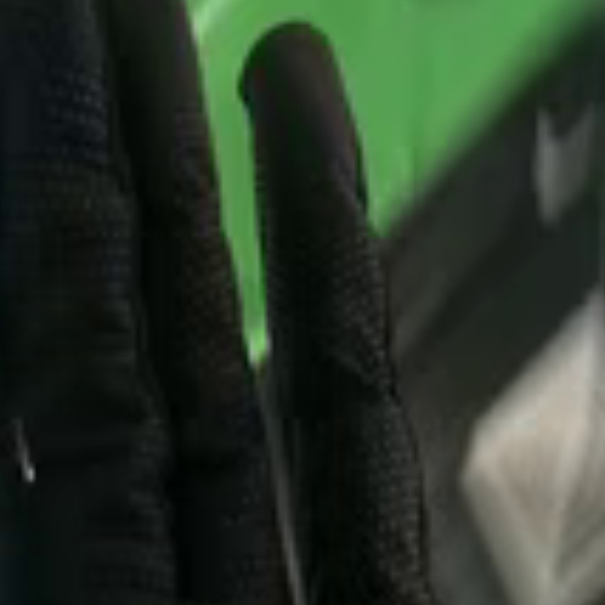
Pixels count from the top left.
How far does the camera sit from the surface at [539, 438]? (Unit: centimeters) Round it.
229 centimeters
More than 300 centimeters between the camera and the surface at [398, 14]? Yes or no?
No
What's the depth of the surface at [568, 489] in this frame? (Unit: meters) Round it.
2.21 meters
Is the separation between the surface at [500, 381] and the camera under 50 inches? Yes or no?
No
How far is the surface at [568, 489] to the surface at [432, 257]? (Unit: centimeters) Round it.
73 centimeters
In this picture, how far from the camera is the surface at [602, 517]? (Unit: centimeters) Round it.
216 centimeters
